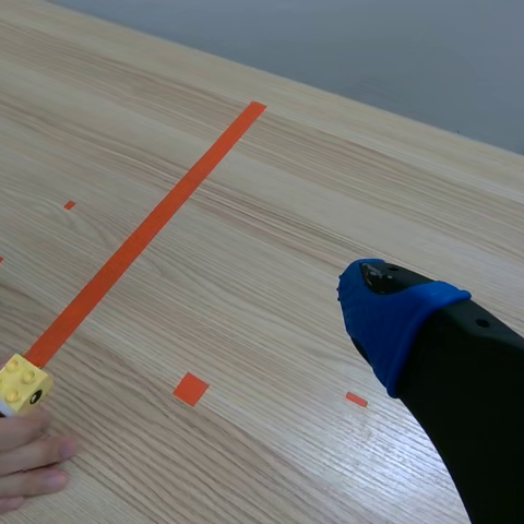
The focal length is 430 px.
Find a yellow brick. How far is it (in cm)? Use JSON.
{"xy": [21, 384], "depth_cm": 29.5}
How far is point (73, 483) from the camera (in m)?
0.280
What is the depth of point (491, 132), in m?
1.245
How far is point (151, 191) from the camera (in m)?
0.423
